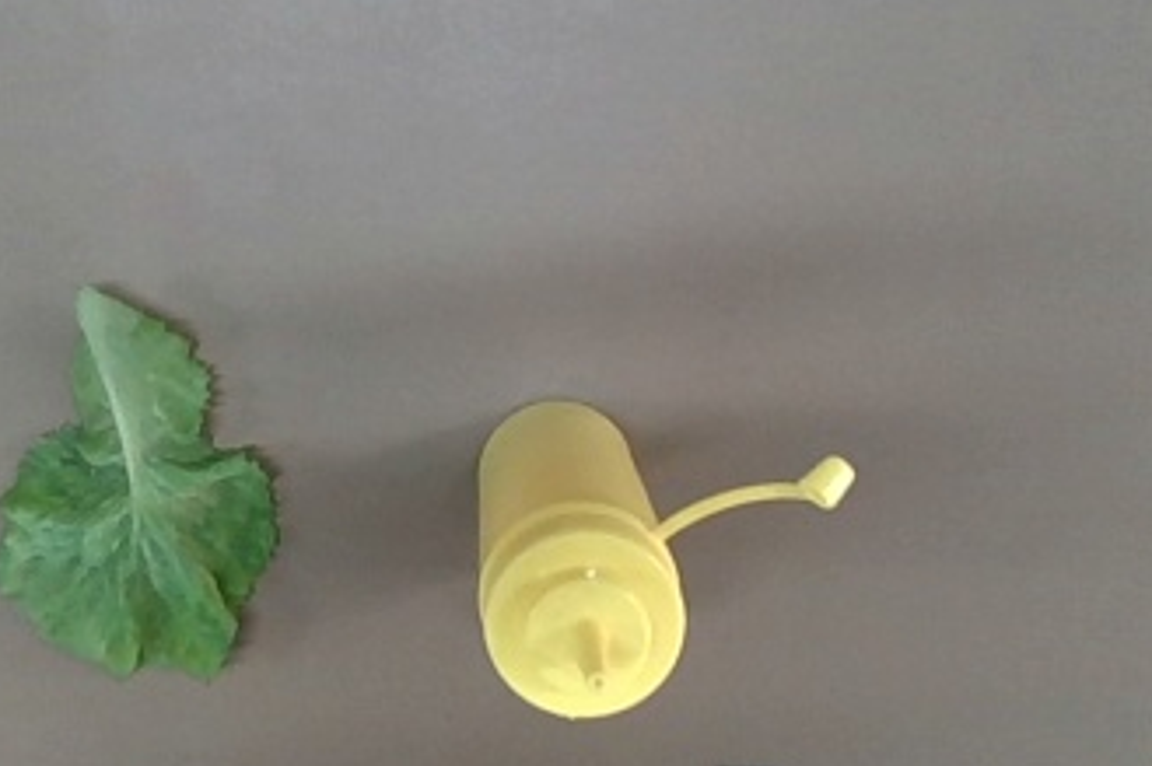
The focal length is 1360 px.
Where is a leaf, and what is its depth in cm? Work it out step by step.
Location: (141, 529)
Edges: (86, 658), (200, 361)
Span in pixels = sqrt((200 - 86)**2 + (658 - 361)**2) = 318 px
Physical span ~ 14.2 cm
Distance = focal length * physical span / span in pixels = 1360 * 14.2 / 318 = 60.7 cm
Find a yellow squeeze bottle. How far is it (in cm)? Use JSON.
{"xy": [586, 620], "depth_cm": 40.2}
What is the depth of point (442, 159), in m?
0.553
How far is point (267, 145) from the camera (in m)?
0.555
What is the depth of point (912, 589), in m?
0.575
